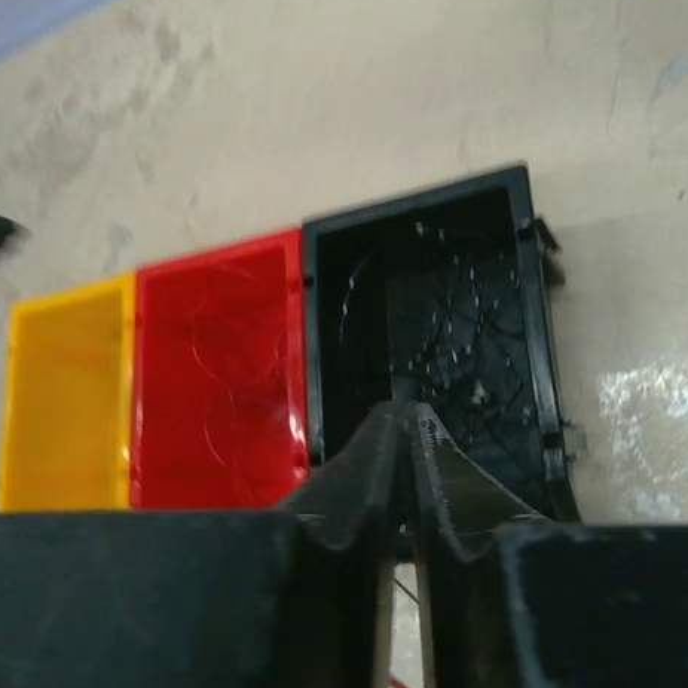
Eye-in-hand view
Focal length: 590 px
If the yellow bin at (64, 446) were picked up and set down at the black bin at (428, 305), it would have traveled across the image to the right.
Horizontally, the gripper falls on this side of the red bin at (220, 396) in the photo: right
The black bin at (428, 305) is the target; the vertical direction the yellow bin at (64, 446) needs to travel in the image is up.
